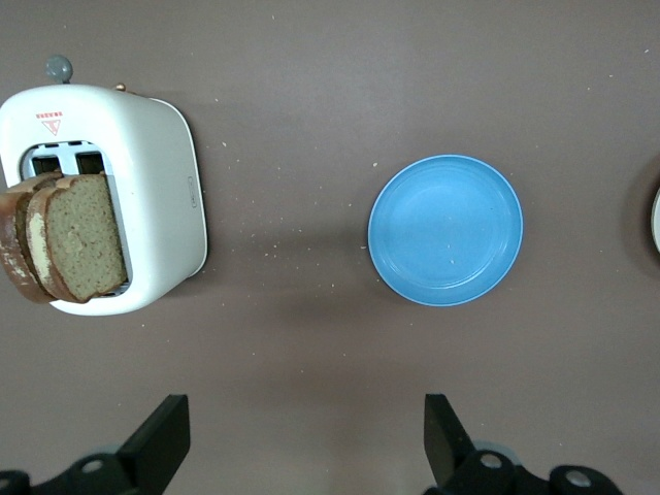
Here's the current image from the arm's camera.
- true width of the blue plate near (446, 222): 198 mm.
